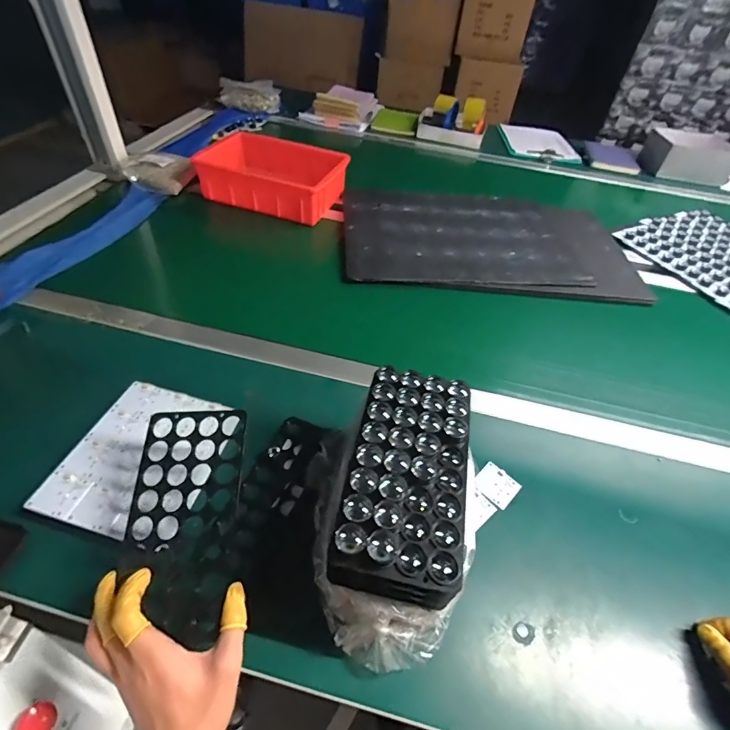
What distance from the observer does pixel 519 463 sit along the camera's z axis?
57.5cm

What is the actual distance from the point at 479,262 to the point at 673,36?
1929 millimetres

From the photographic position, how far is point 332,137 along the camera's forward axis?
4.361 ft

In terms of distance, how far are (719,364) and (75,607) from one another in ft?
3.397

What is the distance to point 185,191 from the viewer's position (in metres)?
0.918

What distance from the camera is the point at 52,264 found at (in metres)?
0.697

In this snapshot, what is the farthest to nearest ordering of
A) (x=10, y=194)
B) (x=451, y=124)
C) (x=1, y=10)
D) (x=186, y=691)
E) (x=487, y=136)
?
(x=10, y=194) → (x=1, y=10) → (x=487, y=136) → (x=451, y=124) → (x=186, y=691)

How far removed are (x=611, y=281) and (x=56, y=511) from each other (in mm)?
941

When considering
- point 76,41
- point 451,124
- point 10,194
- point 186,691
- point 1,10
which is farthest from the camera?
point 10,194

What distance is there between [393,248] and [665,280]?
0.560m

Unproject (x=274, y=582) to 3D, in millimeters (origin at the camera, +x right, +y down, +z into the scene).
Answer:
(-91, 218, 412)

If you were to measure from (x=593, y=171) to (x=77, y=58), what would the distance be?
51.68 inches

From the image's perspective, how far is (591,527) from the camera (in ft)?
1.785

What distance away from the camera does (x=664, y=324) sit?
0.784 m

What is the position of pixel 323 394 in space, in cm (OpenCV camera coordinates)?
(-5.9, 4.2, 57.9)

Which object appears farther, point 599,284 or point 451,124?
point 451,124

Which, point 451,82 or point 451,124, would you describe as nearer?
point 451,124

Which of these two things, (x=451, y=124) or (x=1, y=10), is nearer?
(x=451, y=124)

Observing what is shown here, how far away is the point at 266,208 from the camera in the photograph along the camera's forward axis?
2.862 ft

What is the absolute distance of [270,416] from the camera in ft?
1.794

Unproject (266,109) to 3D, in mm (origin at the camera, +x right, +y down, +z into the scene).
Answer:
(-303, -783, 1256)

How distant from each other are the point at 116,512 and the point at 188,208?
2.409 ft

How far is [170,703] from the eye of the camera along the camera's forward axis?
0.295 meters
